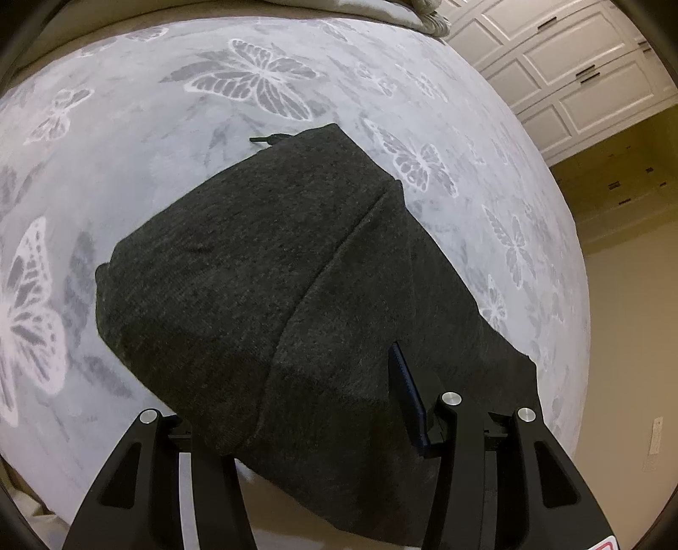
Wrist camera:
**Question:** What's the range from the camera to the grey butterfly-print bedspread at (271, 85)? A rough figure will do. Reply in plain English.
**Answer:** The range from the camera to the grey butterfly-print bedspread at (271, 85) is 17 cm.

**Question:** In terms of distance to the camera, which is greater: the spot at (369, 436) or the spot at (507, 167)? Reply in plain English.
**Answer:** Out of the spot at (369, 436) and the spot at (507, 167), the one further from the camera is the spot at (507, 167).

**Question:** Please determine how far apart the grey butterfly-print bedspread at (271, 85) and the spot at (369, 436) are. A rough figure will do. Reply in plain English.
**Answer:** The segment joining the grey butterfly-print bedspread at (271, 85) and the spot at (369, 436) has a length of 25 cm.

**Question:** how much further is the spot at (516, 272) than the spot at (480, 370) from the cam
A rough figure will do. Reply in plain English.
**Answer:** The distance from the camera to the spot at (516, 272) minus the distance to the spot at (480, 370) comes out to 11 cm.

